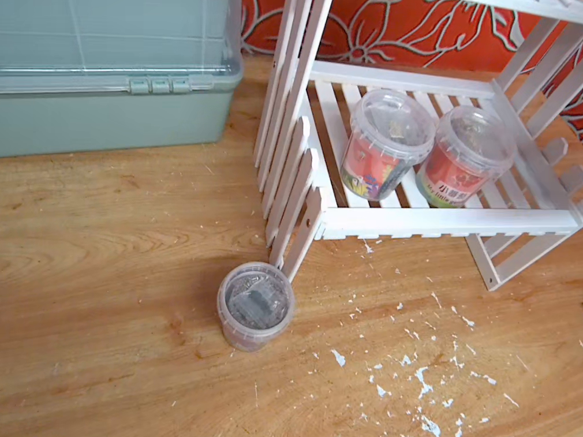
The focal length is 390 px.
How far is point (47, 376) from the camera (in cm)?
33.3
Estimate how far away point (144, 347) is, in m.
0.364
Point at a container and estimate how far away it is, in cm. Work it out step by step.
Pixel: (389, 146)
Endpoints: (350, 118), (409, 168)
Apparent size = sqrt((409 - 350)^2 + (168 - 118)^2) = 77 px
Actual size: about 6.0 cm
Distance from the camera = focal length * actual size / apparent size = 390 * 6.0 / 77 = 30.4 cm
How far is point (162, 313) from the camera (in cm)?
38.5
